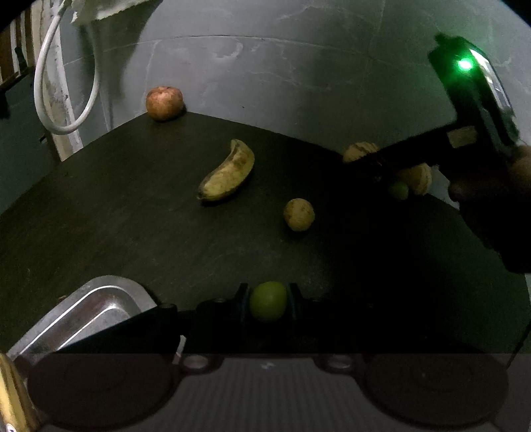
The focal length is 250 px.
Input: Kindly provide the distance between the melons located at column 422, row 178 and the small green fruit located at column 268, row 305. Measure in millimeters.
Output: Roughly 239 millimeters.
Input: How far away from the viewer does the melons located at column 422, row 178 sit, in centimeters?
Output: Somewhere near 25.0 centimeters.
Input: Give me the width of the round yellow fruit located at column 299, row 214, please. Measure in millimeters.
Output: About 27 millimeters.
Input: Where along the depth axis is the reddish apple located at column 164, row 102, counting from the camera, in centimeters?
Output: Depth: 33.0 centimeters.
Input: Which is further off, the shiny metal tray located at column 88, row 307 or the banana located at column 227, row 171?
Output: The banana is farther.
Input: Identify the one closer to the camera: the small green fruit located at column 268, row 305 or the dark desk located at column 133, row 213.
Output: The small green fruit is nearer the lens.
